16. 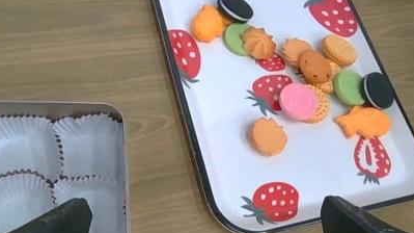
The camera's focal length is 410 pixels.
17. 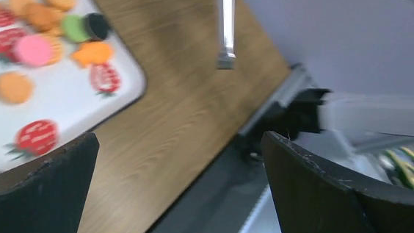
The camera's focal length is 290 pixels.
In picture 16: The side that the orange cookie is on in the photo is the right.
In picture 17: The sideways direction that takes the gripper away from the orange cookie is right.
